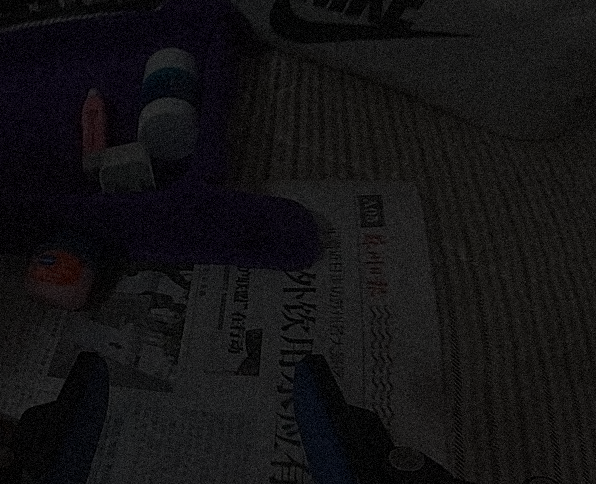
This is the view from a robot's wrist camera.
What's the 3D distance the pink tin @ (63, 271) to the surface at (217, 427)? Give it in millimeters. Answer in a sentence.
It's about 102 mm.
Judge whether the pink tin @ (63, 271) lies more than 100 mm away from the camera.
Yep
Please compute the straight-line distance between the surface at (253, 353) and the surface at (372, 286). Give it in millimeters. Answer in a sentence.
That's roughly 63 mm.
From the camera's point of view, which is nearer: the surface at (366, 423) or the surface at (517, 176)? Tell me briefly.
the surface at (366, 423)
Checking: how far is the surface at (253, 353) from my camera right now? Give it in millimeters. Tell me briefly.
Approximately 206 mm.
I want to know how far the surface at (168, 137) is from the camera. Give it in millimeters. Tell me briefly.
Roughly 258 mm from the viewpoint.
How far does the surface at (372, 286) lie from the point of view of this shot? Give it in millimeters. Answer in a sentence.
I'd estimate 224 mm.
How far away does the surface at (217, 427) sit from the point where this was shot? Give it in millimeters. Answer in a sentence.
It's roughly 184 mm from the lens.
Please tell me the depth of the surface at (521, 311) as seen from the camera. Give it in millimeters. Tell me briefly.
Approximately 226 mm.
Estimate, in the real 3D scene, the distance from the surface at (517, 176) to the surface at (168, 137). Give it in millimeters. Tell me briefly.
217 mm
